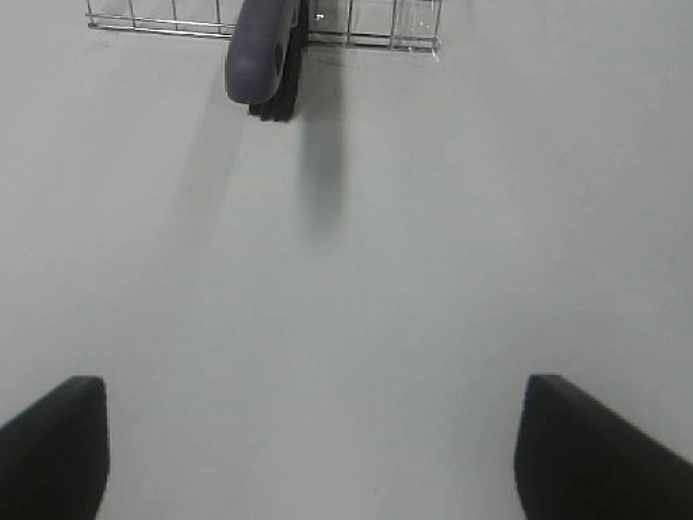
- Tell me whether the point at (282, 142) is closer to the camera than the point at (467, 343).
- no
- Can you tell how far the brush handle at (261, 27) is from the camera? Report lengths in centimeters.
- 35 cm
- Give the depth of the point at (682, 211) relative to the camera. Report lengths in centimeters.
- 47 cm
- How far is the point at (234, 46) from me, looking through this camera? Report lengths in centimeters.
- 34 cm
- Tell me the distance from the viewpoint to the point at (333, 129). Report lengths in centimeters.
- 50 cm
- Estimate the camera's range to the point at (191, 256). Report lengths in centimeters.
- 42 cm
